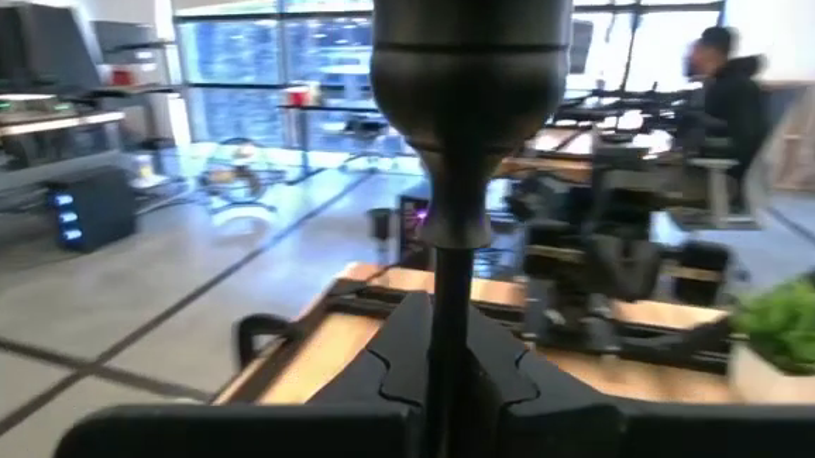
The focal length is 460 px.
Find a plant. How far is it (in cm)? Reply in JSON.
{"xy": [788, 320], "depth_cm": 54.2}
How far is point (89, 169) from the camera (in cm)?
398.5
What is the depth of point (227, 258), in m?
3.62
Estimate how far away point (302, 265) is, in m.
3.49
